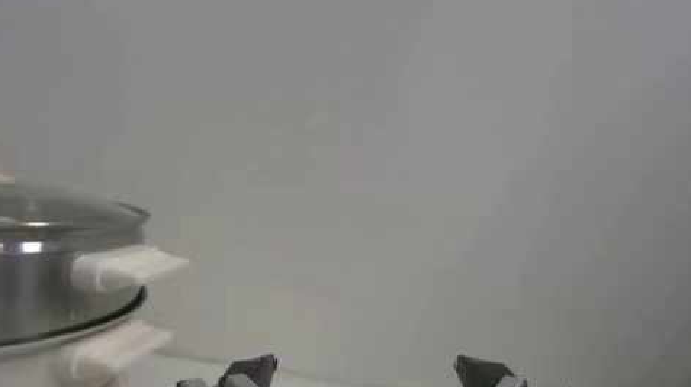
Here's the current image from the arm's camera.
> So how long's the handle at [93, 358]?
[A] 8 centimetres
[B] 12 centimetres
[A] 8 centimetres
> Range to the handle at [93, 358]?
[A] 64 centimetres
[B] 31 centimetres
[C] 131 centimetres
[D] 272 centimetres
[B] 31 centimetres
